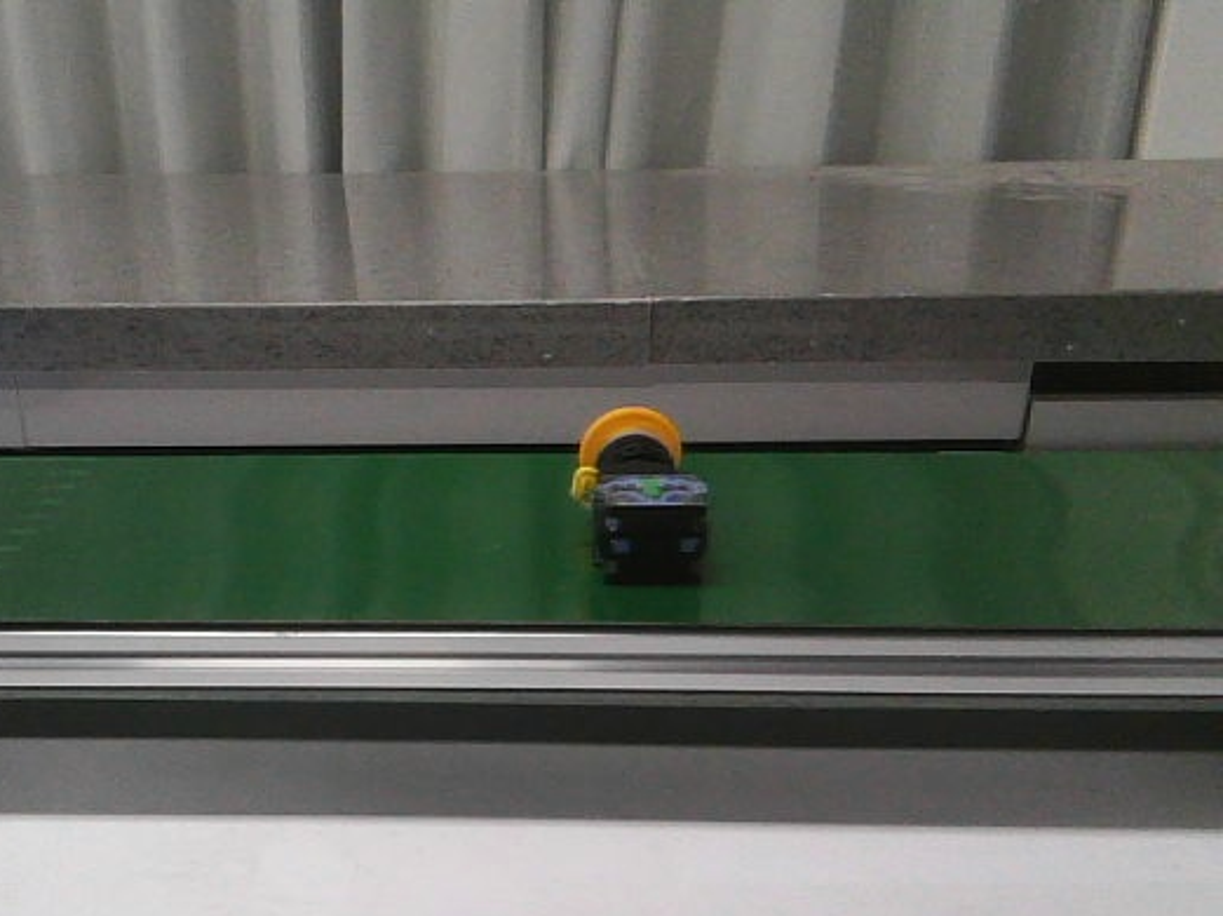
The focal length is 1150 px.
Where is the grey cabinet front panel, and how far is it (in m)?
(1172, 407), 0.671 m
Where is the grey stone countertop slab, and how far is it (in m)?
(1120, 261), 1.221 m
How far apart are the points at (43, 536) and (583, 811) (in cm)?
21.7
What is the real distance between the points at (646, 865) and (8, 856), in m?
0.201
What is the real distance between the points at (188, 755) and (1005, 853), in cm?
27.3
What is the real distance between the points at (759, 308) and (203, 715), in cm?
38.5
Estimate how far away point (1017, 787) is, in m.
0.385
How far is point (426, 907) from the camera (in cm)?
34.2
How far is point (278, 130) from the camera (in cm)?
128.3
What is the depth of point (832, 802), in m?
0.383
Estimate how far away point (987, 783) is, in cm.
38.7
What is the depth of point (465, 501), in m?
0.449
